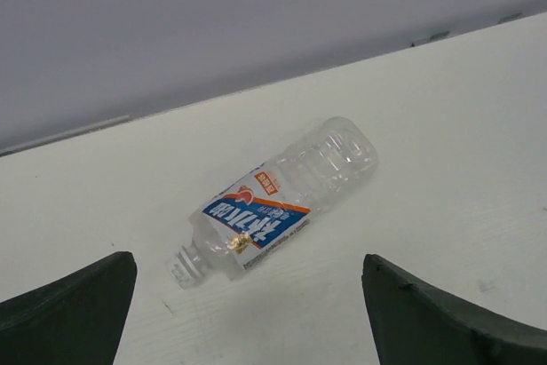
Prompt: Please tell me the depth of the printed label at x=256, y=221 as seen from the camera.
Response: ~30.1 cm

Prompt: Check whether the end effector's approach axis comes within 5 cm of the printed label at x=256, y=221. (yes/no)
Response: no

